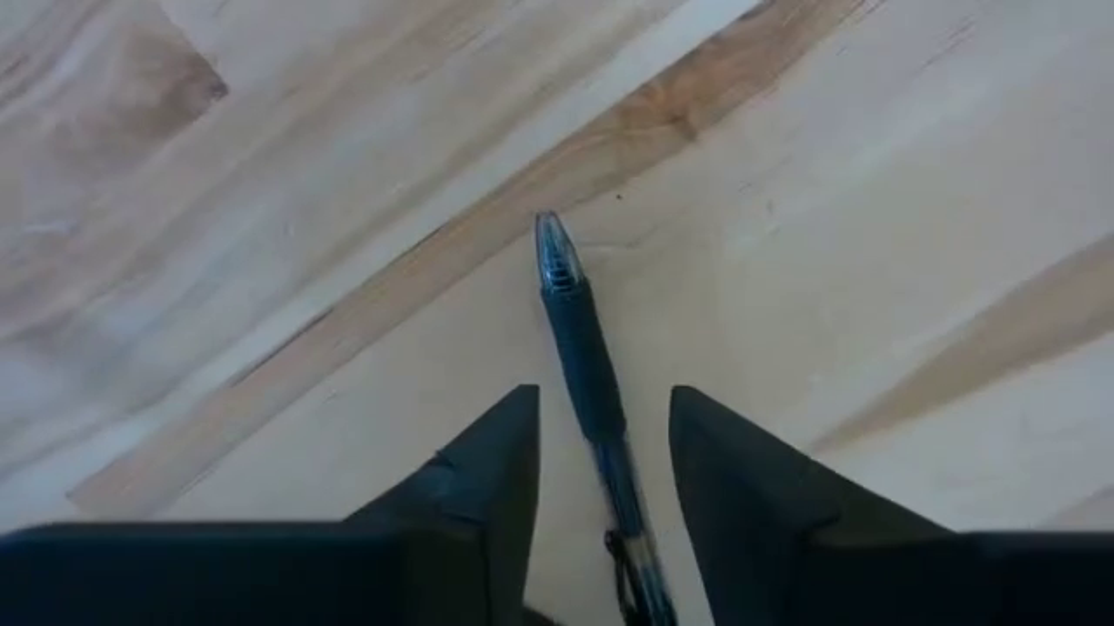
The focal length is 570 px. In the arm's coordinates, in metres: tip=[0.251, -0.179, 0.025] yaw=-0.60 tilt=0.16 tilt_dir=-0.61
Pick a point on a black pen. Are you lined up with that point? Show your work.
Black pen: pixel (583, 348)
Where the gripper would land: (594, 378)
Error right in the image ≈ -0.002 m
Error up in the image ≈ 0.007 m
Image right, in the arm's axes = (cos(yaw), sin(yaw)) = (cos(-0.60), sin(-0.60)) = (0.825, -0.565)
Image up, in the arm's axes = (-sin(yaw), cos(yaw)) = (0.565, 0.825)
Move = error right · image right + error up · image up = -0.002 · (0.825, -0.565) + 0.007 · (0.565, 0.825) = (0.002, 0.007) m
Goal = tip + move = (0.251, -0.179) + (0.002, 0.007) = (0.253, -0.172) m
Length of the move = √(0.002² + 0.007²) = 0.007 m
Lined up (within 0.02 m)? 0.007 < 0.02, so yes
